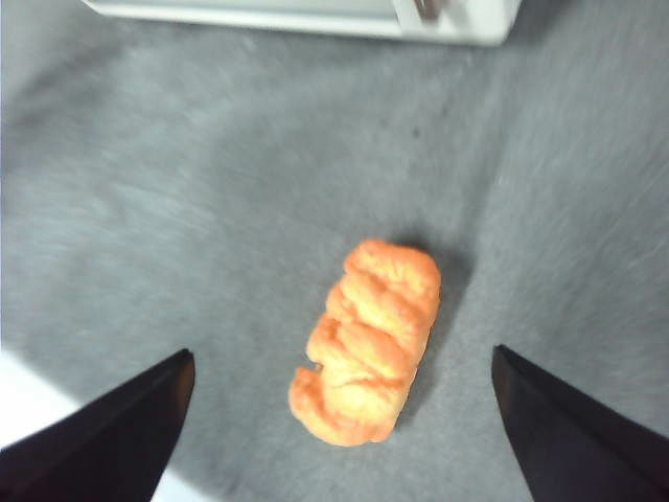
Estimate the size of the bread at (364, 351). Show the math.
Actual span: about 10.3 cm
Opposite edges: (328, 441), (406, 247)
Span in the image = sqrt((406 - 328)^2 + (441 - 247)^2) = 209 px
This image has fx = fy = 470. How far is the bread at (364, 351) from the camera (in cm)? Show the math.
Distance = focal length * actual span / span in the image = 470 * 10.3 / 209 = 23.2 cm
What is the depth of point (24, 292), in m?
0.39
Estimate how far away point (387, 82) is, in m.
0.32
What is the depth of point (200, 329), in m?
0.32
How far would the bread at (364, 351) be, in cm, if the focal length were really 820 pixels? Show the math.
Distance = focal length * actual span / span in the image = 820 * 10.3 / 209 = 40.4 cm
